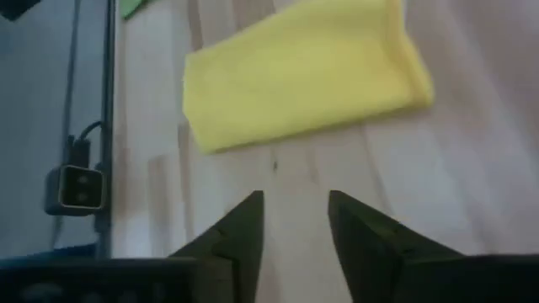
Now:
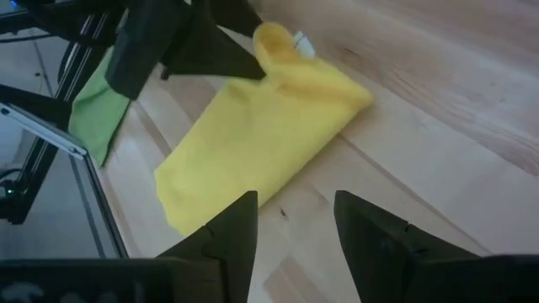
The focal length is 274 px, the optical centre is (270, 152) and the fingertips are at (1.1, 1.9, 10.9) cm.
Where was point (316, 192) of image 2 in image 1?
[309, 161]
